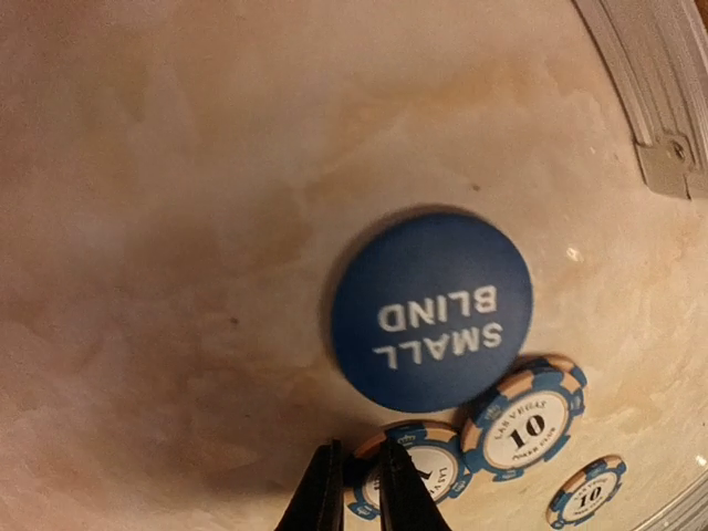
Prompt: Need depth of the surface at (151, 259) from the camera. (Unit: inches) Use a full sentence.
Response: From the viewpoint of this photo, the surface at (151, 259) is 3.0 in away.

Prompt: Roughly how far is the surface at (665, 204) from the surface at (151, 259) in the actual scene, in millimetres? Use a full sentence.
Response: A string stretched from the surface at (665, 204) to the surface at (151, 259) would measure 139 mm.

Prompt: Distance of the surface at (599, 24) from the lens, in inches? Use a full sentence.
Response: The surface at (599, 24) has a depth from the camera of 2.7 in.

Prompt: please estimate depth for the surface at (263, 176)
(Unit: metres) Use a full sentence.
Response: The camera sees the surface at (263, 176) at a depth of 0.074 m.

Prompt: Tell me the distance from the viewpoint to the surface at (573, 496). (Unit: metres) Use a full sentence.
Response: The camera sees the surface at (573, 496) at a depth of 0.118 m.

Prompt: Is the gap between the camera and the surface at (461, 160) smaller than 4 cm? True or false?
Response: false

